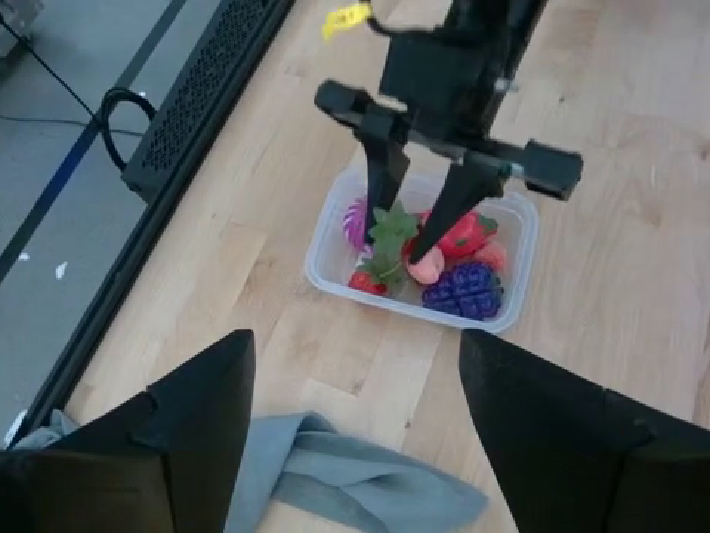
Which is nearer in depth, the point at (565, 147) or the point at (518, 258)?
Answer:
The point at (518, 258).
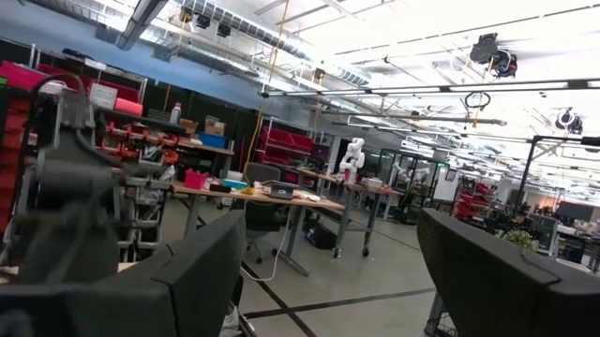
Which is nearer in depth, the point at (126, 129) or the point at (410, 303)?
Answer:
The point at (126, 129).
